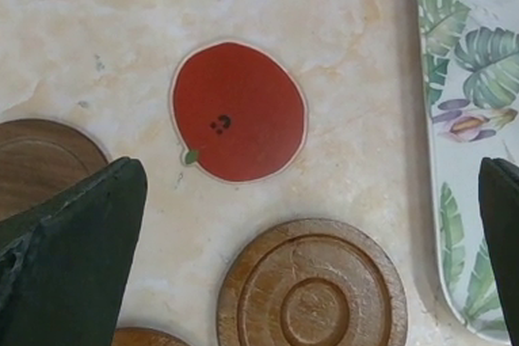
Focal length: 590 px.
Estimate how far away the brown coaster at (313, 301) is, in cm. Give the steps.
Actual span ≈ 10.9 cm
Opposite edges: (217, 320), (407, 316)
Span in pixels = sqrt((407 - 217)^2 + (320 - 316)^2) = 190 px
Distance = focal length * actual span / span in pixels = 590 * 10.9 / 190 = 33.8 cm
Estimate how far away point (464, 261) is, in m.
0.363
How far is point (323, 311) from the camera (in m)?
0.331
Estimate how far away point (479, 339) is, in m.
0.358
